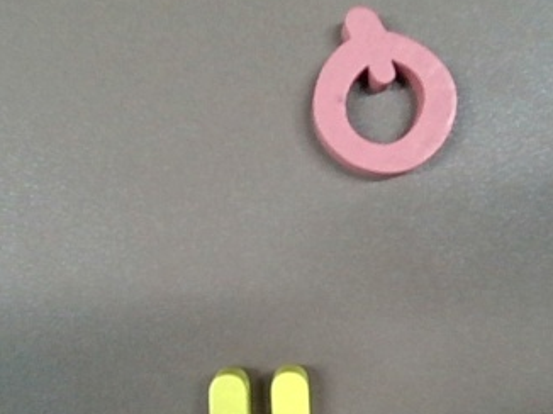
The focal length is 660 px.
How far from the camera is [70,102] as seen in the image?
162mm

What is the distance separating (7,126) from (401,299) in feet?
0.341

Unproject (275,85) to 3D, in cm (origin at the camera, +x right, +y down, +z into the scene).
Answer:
(0.0, -2.9, 16.0)

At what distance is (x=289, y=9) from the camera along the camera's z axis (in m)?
0.161

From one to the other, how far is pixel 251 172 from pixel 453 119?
0.049 meters

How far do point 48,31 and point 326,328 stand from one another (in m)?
0.098

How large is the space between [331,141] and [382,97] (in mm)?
19

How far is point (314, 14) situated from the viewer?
6.32 inches

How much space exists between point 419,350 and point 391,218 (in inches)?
1.28

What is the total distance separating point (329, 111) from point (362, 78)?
0.015m

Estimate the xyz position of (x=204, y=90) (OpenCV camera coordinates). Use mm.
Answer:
(-17, -28, 161)

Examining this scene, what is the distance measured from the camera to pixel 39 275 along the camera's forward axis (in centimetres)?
16.0

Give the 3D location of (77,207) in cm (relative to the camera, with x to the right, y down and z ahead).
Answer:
(-4.8, 0.0, 16.1)

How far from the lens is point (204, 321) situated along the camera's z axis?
0.158 meters

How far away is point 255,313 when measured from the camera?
158mm

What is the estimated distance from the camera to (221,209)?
15.9cm

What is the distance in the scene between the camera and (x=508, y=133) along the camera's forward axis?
0.157 m

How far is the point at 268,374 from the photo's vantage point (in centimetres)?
15.7
